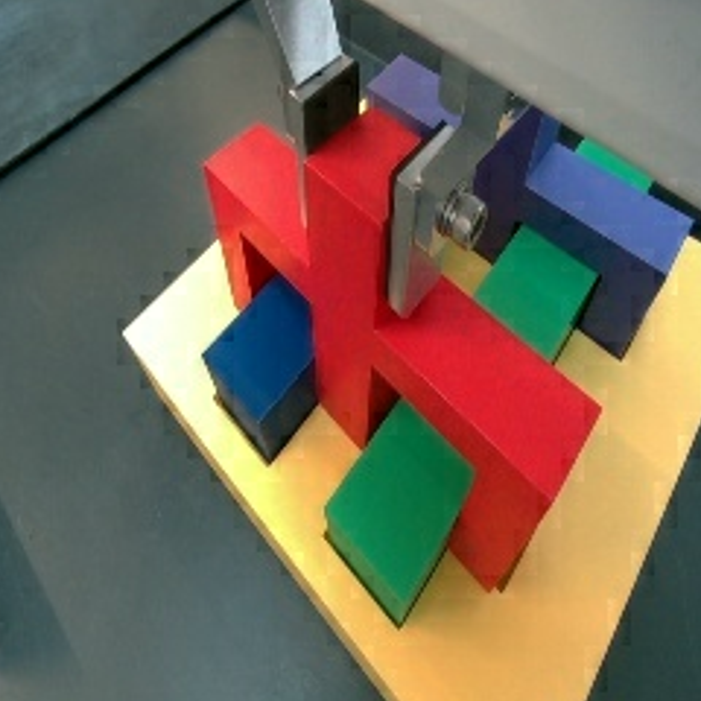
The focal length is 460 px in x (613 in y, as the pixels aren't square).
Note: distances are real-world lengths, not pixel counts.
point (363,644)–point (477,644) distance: 41 millimeters
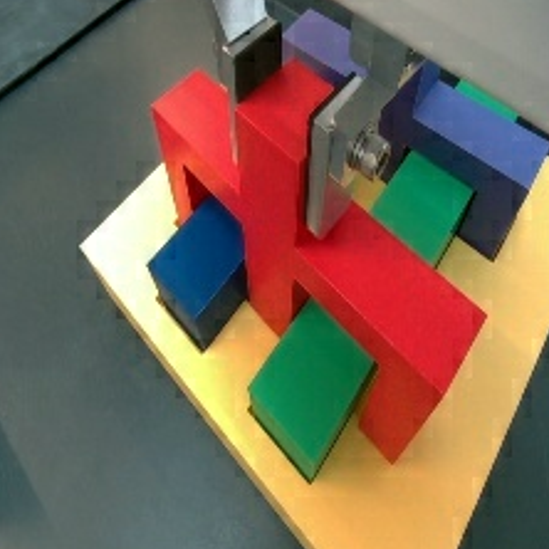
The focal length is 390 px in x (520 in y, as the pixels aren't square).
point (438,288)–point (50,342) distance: 256 millimeters
